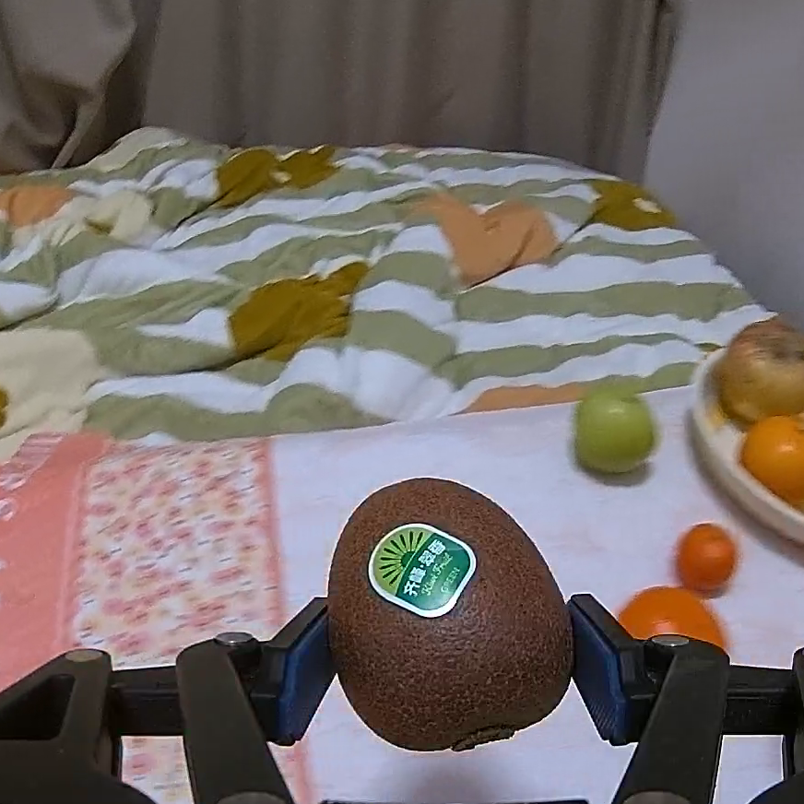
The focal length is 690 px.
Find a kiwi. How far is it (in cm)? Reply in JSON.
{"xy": [448, 628], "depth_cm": 12.3}
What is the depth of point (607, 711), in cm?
11.3
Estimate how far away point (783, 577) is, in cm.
36.9
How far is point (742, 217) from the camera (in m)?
1.17
